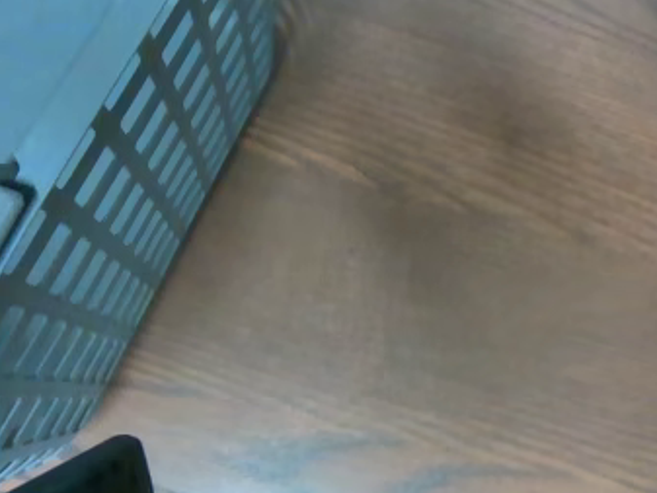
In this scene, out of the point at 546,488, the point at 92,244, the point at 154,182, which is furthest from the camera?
the point at 546,488

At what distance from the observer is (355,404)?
0.468 m

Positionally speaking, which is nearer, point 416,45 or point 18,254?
point 18,254

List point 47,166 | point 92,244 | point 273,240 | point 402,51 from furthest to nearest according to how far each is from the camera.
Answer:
point 402,51 → point 273,240 → point 92,244 → point 47,166

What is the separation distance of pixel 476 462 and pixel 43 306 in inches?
11.91

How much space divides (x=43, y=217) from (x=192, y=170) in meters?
0.169

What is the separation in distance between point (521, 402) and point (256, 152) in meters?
0.285

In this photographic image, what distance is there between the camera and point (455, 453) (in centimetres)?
45.5

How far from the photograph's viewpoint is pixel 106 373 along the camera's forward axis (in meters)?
0.454

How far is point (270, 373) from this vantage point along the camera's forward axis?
47.8 centimetres

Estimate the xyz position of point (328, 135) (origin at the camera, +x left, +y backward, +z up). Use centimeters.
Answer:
(-0.2, -52.6, 9.0)

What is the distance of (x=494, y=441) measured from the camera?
45.5cm

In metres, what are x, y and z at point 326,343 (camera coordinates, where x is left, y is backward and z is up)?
(-0.001, -0.481, -0.073)

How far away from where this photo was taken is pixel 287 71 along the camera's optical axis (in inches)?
21.34

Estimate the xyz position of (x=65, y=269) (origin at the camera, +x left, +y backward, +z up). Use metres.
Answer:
(0.117, -0.316, -0.011)

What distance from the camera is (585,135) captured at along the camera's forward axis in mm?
515

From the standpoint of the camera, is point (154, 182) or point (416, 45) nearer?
point (154, 182)

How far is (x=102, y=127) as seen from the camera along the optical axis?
0.281 m

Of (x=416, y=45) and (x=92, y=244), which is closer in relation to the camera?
(x=92, y=244)

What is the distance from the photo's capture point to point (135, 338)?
0.490 metres

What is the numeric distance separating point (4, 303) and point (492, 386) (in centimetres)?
32.3

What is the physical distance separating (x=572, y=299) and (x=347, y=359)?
18.2 cm

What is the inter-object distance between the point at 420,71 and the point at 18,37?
0.317 meters
